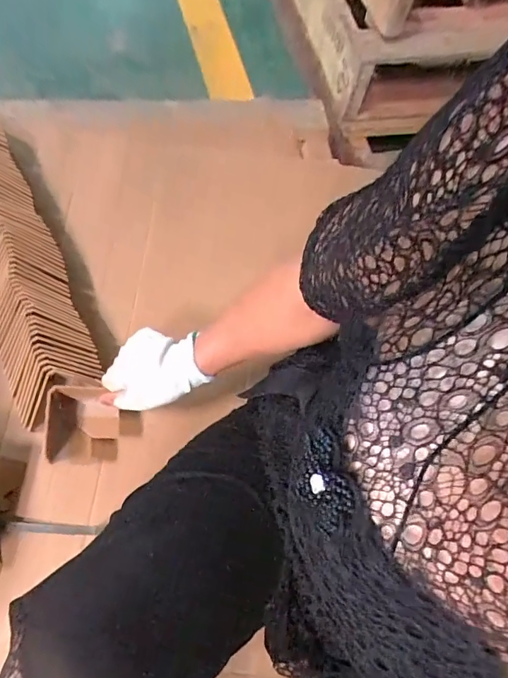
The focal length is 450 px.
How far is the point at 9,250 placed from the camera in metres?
0.615

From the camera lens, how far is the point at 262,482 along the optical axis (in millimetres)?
341

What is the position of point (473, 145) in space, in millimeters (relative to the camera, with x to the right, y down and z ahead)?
(78, -66, 188)

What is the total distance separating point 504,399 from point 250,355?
320 mm

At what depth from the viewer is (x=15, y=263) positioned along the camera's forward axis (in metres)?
0.606

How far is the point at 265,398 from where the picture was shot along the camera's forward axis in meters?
0.404

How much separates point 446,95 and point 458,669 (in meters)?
1.216

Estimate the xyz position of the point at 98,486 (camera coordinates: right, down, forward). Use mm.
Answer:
(-202, 194, 535)

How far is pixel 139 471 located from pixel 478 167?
0.495 meters

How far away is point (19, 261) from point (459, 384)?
1.961ft

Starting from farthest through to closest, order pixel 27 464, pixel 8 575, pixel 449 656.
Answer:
pixel 27 464 → pixel 8 575 → pixel 449 656

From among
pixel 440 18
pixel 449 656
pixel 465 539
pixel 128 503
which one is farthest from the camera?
pixel 440 18

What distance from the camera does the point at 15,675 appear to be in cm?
21.1

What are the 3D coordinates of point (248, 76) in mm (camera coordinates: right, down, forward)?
(-34, -776, 1573)

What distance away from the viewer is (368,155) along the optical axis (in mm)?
1042

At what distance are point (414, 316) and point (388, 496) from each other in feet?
0.260

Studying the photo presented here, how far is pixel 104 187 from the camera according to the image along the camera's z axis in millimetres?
761

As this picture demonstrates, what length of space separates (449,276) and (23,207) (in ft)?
2.194

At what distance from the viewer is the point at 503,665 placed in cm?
17.8

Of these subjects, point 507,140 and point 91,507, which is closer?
point 507,140

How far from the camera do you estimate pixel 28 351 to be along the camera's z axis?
0.538m

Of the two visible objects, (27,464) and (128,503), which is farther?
(27,464)
